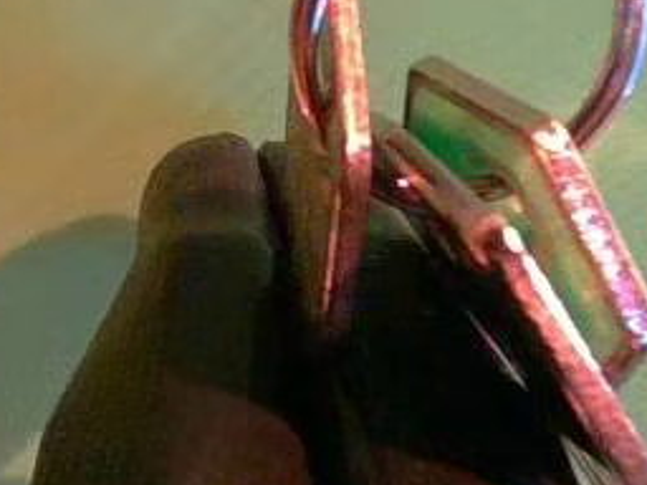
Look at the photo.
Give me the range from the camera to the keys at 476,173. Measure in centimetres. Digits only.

7.7

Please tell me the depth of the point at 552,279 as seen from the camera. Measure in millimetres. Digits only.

71

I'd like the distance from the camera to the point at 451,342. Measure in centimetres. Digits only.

7.1

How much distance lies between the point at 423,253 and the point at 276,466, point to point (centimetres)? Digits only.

2.0

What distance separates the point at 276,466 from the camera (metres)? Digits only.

0.063

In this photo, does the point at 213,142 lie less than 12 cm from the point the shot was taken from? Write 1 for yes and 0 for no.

1

